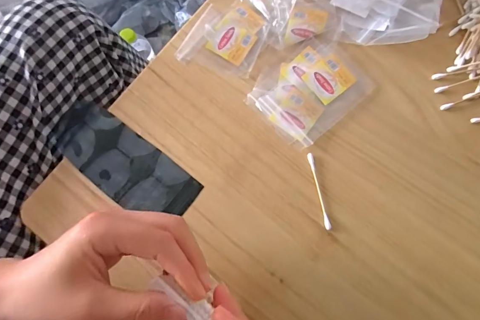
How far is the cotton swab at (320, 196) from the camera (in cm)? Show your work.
Edge pixels: (308, 152), (329, 232)
True size ≈ 7.6 cm
Apparent size = √((329 − 308)² + (232 − 152)²) = 83 px
Focal length ≈ 340 px
Depth = focal length × true size ÷ apparent size = 340 × 7.6 ÷ 83 = 31.1 cm
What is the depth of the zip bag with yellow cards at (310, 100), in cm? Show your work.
Edge pixels: (269, 123), (344, 54)
True size ≈ 10.3 cm
Apparent size = √((344 − 269)² + (123 − 54)²) = 102 px
Depth = focal length × true size ÷ apparent size = 340 × 10.3 ÷ 102 = 34.3 cm
